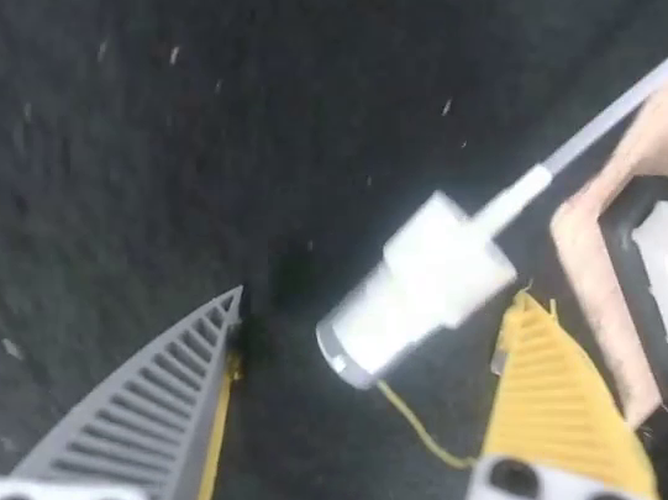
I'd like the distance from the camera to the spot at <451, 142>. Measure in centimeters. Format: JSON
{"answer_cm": 12.6}
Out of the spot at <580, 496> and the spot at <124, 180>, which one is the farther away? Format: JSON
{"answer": "spot at <124, 180>"}
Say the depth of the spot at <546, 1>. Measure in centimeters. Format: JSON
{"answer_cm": 11.6}
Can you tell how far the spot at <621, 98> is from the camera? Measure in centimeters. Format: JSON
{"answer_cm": 12.4}
